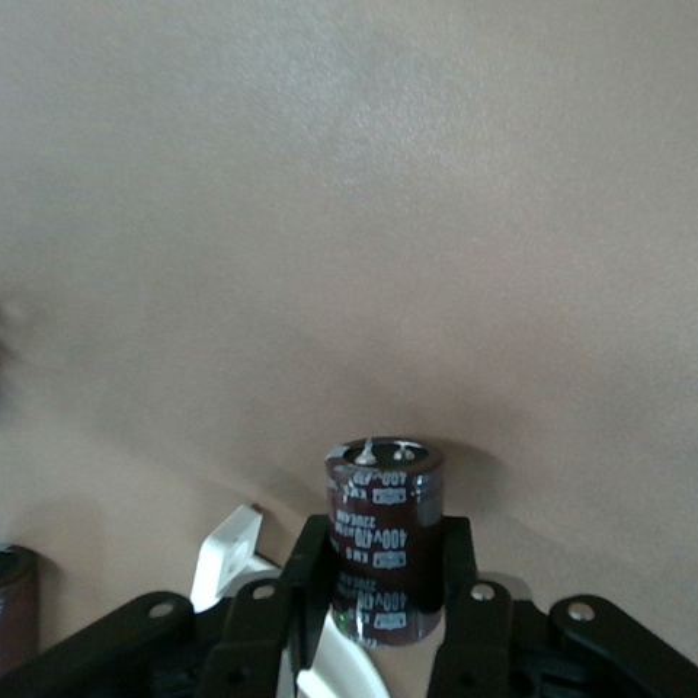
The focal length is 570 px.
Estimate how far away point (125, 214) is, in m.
0.178
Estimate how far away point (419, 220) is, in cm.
16.1
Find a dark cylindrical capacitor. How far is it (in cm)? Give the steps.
Pixel: (384, 518)
Endpoints: (384, 436), (387, 644)
Size in pixels = sqrt((387 - 384)^2 + (644 - 436)^2) = 208 px
True size ≈ 5.2 cm
Distance from the camera = focal length * true size / size in pixels = 570 * 5.2 / 208 = 14.2 cm
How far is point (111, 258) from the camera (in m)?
0.182
